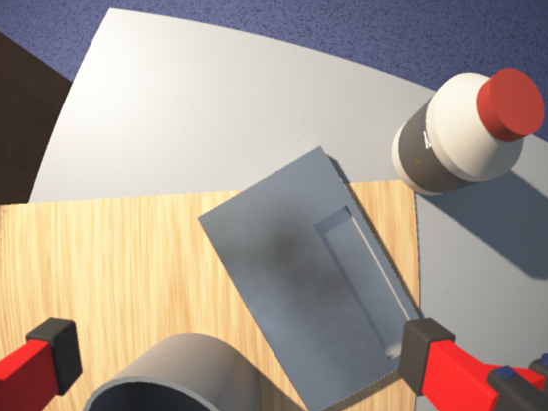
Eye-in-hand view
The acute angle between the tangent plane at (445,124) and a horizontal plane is 57°.
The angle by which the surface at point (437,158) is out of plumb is 0°.
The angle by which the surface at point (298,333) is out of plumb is 90°.
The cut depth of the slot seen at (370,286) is 0.7 centimetres.
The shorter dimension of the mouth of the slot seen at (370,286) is 2.5 centimetres.
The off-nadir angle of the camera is 5°.
